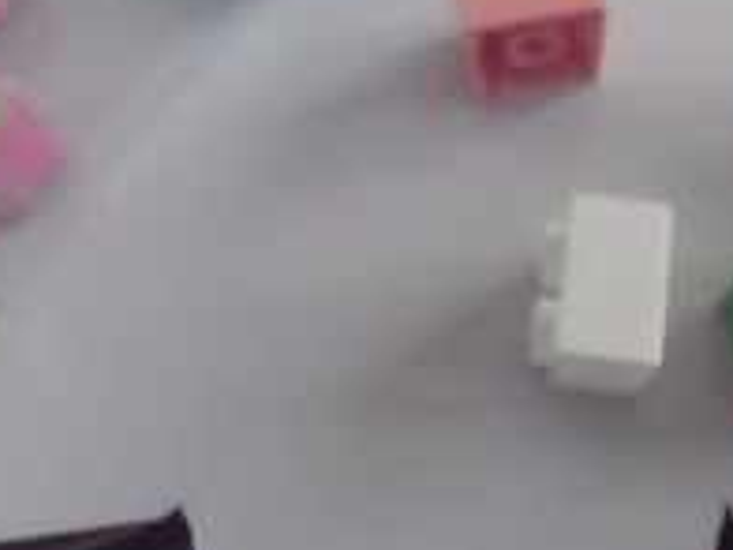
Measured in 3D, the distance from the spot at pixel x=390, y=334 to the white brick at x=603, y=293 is 54 mm.
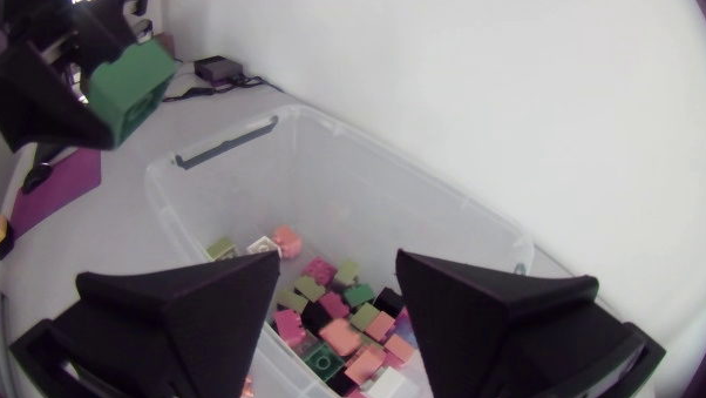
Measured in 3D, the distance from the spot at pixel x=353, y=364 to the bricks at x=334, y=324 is 47 mm.
